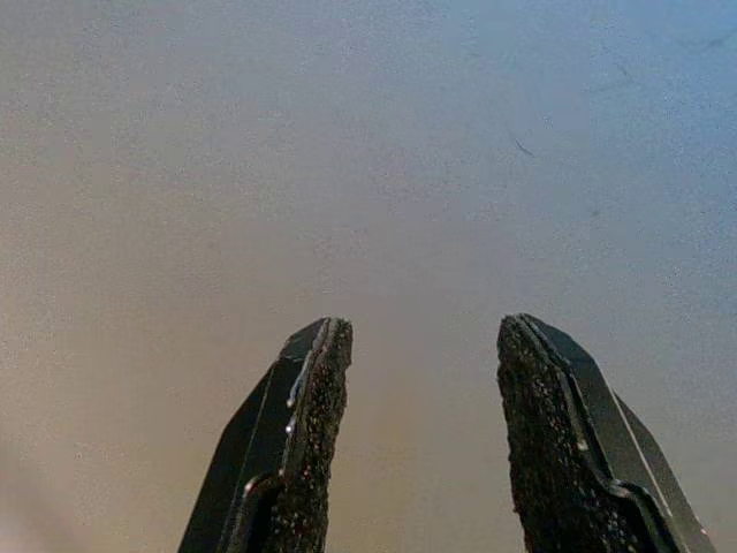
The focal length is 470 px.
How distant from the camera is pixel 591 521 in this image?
0.07 meters

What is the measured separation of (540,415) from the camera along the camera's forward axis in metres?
0.08

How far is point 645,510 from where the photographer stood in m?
0.06

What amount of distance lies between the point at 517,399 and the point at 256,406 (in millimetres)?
52

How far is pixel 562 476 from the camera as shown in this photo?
73 mm

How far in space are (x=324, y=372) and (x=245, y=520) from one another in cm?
3.2

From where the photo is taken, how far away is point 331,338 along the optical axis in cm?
9.7

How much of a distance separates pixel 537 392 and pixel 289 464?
0.147 feet

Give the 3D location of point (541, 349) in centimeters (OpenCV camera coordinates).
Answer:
(3.1, 1.4, 8.6)

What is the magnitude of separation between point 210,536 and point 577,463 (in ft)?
0.17

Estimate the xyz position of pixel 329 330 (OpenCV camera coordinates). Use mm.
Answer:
(-9, 12, 99)

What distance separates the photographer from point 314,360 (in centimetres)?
8.9

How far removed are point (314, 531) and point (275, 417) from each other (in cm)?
2.6

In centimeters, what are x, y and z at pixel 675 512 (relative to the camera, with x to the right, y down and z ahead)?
(4.1, 3.2, 6.3)

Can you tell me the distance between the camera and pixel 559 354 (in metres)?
0.08

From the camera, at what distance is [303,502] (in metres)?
0.08

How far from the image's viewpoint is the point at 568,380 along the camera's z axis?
0.08 metres
